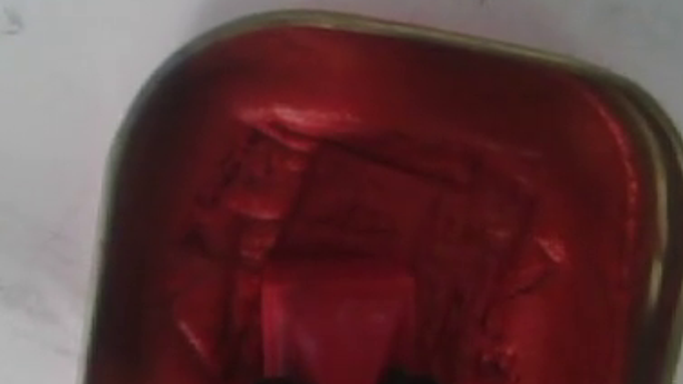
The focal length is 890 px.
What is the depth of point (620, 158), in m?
0.13
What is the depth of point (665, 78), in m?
0.14
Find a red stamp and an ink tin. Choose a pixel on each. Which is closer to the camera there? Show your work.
Red stamp: at (334, 326), depth ≈ 10.7 cm
Ink tin: at (673, 230), depth ≈ 13.6 cm
Depths: 10.7 < 13.6
Closer: red stamp
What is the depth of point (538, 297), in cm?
12.8
